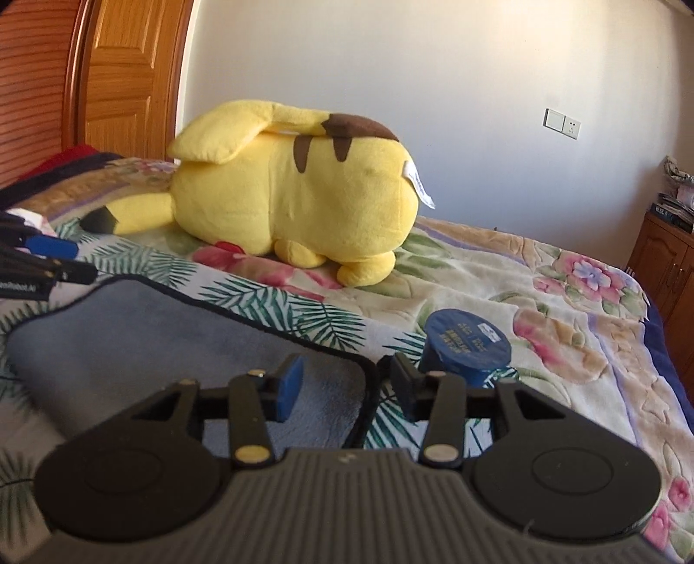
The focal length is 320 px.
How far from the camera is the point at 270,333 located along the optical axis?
0.899 feet

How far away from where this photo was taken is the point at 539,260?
590 mm

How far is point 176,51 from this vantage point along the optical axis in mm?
1212

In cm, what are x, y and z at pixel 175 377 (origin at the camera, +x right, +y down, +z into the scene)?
(-12.6, 6.7, 20.3)

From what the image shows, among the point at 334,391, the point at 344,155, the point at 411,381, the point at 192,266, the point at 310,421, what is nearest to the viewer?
the point at 411,381

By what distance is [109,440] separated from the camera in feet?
0.165

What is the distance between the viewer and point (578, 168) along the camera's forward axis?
1081 mm

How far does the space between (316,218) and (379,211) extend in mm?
83

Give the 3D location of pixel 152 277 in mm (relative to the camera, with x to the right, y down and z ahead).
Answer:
(-229, -10, 324)

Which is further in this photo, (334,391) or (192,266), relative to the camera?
(192,266)

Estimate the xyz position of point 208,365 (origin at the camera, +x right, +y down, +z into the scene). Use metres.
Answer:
(-0.107, 0.061, 0.224)

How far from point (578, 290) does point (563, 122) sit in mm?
983

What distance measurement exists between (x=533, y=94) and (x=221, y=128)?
4.224 ft

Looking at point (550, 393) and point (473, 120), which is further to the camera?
point (473, 120)

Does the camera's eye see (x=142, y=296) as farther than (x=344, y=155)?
No

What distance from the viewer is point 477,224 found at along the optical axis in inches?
53.22

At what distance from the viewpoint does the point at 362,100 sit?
1.250 m

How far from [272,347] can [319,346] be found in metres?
0.040

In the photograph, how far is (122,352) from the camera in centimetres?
20.6

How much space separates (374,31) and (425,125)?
0.502 meters

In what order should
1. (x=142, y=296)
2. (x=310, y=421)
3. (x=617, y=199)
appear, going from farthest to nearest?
(x=617, y=199) > (x=142, y=296) > (x=310, y=421)

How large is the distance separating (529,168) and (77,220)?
4.971 ft

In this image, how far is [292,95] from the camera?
1.313m
